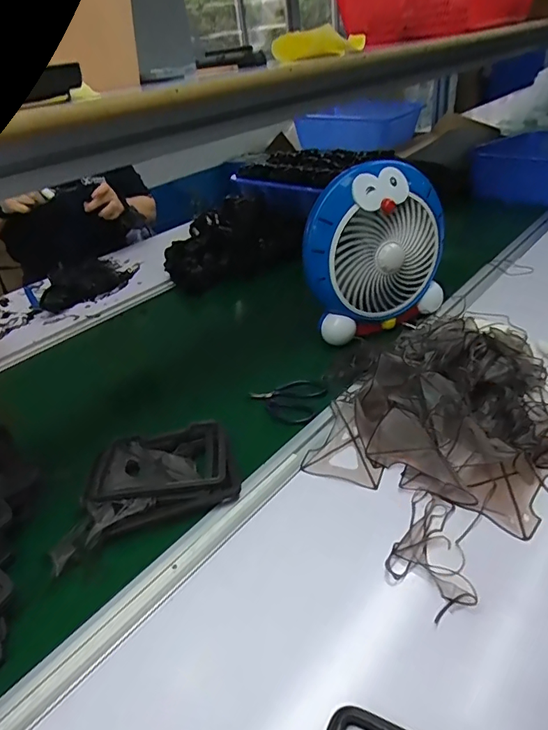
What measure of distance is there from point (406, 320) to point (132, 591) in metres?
0.546

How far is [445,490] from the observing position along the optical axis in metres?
0.471

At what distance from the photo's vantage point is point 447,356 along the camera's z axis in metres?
0.575

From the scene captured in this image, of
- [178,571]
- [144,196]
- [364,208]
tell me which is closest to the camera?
[178,571]

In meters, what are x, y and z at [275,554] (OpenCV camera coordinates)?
(0.002, 0.188, 0.470)

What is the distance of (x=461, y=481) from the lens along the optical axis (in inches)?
18.89

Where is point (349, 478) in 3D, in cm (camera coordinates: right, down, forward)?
(8.1, 12.1, 50.7)

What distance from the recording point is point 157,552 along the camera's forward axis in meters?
0.474

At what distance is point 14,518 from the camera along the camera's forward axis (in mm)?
509

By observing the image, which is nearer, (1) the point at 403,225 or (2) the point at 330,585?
(2) the point at 330,585

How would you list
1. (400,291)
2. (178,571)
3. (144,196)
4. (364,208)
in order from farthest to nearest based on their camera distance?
(144,196) → (400,291) → (364,208) → (178,571)

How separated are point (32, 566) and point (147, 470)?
5.69 inches

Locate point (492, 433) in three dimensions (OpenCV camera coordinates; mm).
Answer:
(236, 74, 511)

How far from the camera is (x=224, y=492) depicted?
50.1cm

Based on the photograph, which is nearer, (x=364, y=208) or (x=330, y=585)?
(x=330, y=585)

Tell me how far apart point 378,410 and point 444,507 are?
0.487ft

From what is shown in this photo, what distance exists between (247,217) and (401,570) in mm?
844

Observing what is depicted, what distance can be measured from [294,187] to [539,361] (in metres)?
0.693

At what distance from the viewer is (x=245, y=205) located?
1.068m

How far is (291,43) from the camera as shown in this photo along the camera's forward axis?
68.1 centimetres

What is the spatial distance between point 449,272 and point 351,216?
22.79 inches

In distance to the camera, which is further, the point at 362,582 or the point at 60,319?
the point at 60,319

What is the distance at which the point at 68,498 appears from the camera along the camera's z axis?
0.570 m
